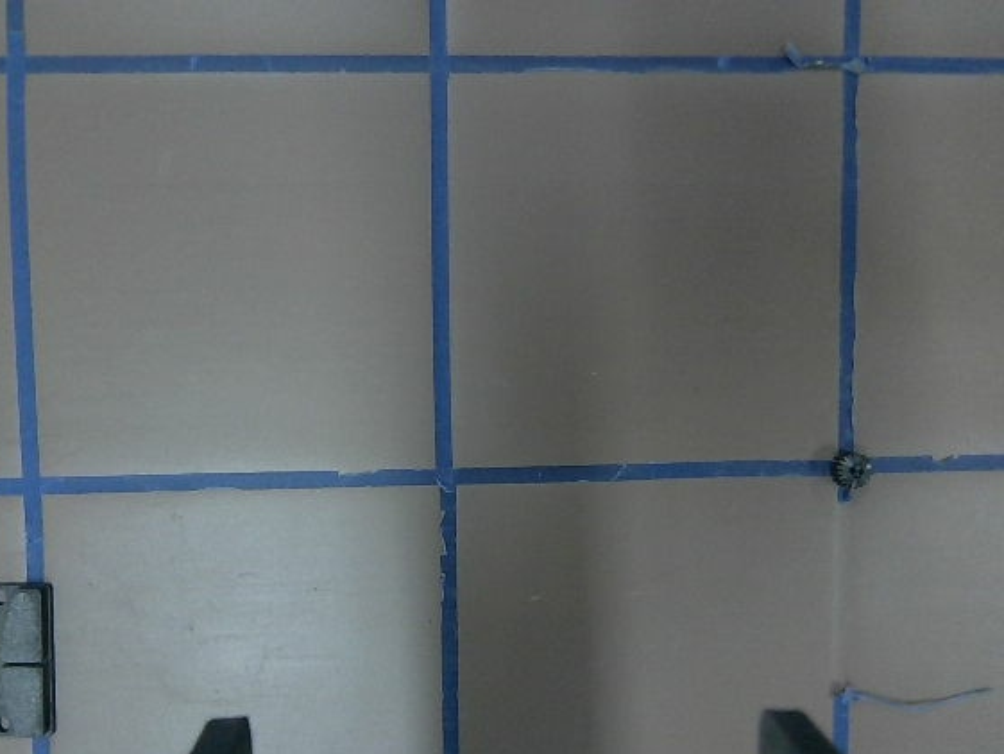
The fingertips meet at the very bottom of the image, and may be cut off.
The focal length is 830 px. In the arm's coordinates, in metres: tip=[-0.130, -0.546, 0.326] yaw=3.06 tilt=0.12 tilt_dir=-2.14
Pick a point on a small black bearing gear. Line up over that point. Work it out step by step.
Small black bearing gear: at (850, 466)
Where the gripper would land: (430, 527)
Gap right in the picture ≈ 0.252 m
Gap up in the picture ≈ 0.031 m
Picture right, in the arm's axes = (cos(yaw), sin(yaw)) = (cos(3.06), sin(3.06)) = (-0.997, 0.082)
Picture up, in the arm's axes = (-sin(yaw), cos(yaw)) = (-0.082, -0.997)
Move = gap right × picture right + gap up × picture up = 0.252 × (-0.997, 0.082) + 0.031 × (-0.082, -0.997) = (-0.254, -0.010) m
Target = tip + move = (-0.130, -0.546) + (-0.254, -0.010) = (-0.384, -0.556) m
Distance to move = √((-0.254)² + (-0.010)²) = 0.254 m
Lined up already (within 0.02 m)? 0.254 ≥ 0.02, so no
